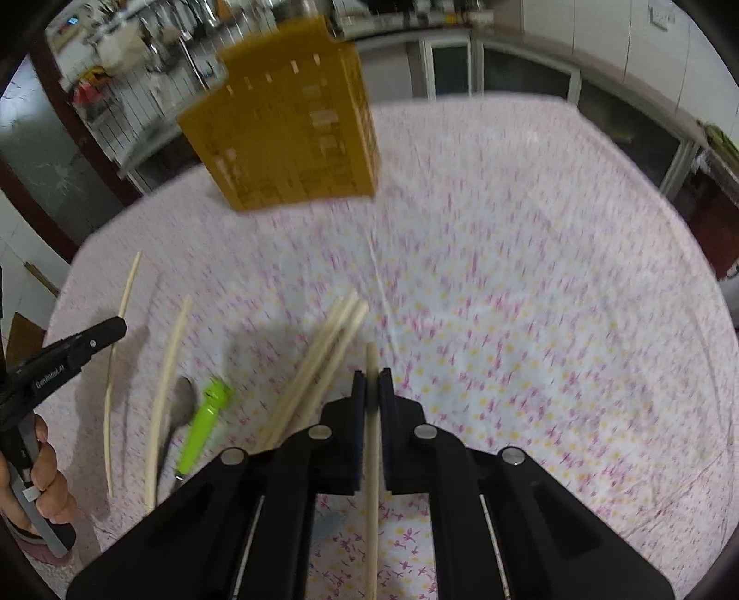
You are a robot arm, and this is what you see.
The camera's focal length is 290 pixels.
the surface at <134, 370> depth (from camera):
203 mm.
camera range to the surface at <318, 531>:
125 mm.
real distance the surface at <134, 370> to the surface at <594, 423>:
378 mm.
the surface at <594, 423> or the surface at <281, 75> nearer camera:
The surface at <594, 423>.
